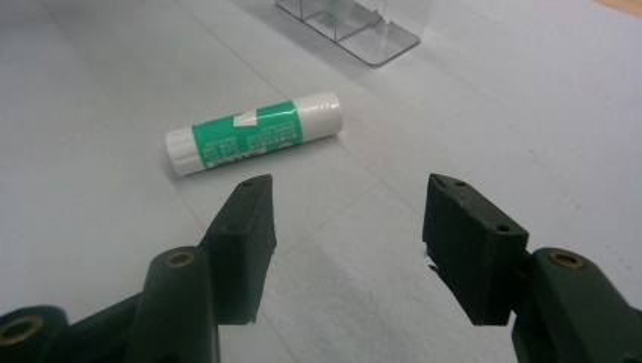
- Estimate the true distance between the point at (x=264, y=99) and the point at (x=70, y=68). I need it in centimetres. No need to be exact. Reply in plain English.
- A string stretched from the point at (x=264, y=99) to the point at (x=70, y=68) would measure 15 centimeters.
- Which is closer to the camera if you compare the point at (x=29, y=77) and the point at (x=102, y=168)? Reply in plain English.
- In the depth comparison of the point at (x=29, y=77) and the point at (x=102, y=168), the closer one is the point at (x=102, y=168).
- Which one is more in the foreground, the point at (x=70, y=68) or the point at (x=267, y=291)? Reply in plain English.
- Between the point at (x=70, y=68) and the point at (x=267, y=291), the one that comes first in depth is the point at (x=267, y=291).
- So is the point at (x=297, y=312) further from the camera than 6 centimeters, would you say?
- Yes
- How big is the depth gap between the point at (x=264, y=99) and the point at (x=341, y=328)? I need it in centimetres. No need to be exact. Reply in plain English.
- The range offset of the point at (x=264, y=99) beyond the point at (x=341, y=328) is 8 centimeters.
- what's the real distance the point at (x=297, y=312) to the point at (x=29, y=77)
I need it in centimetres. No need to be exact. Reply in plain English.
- The vector from the point at (x=297, y=312) to the point at (x=29, y=77) has a length of 25 centimeters.
